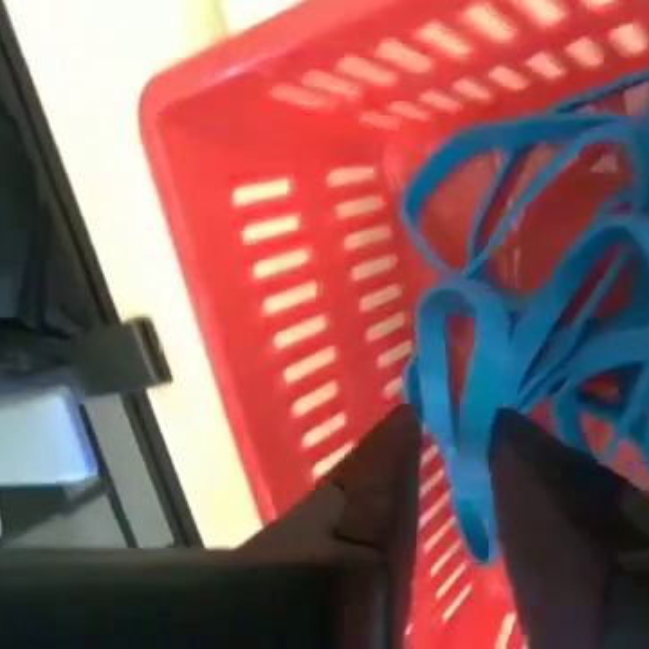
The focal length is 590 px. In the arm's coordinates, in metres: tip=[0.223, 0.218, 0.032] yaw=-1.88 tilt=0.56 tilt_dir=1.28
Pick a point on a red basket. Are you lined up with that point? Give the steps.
Red basket: pixel (296, 119)
Going straight down, the gripper lands at: (498, 392)
Error right in the image ~ -0.034 m
Error up in the image ~ 0.054 m
Image right, in the arm's axes = (cos(yaw), sin(yaw)) = (cos(-1.88), sin(-1.88)) = (-0.304, -0.953)
Image up, in the arm's axes = (-sin(yaw), cos(yaw)) = (0.953, -0.304)
Move = error right * image right + error up * image up = -0.034 * (-0.304, -0.953) + 0.054 * (0.953, -0.304) = (0.062, 0.016) m
New position = tip + move = (0.223, 0.218) + (0.062, 0.016) = (0.285, 0.234) m
Length of the move = sqrt(0.062**2 + 0.016**2) = 0.064 m
Lined up (within 0.02 m)? 0.064 >= 0.02, so no
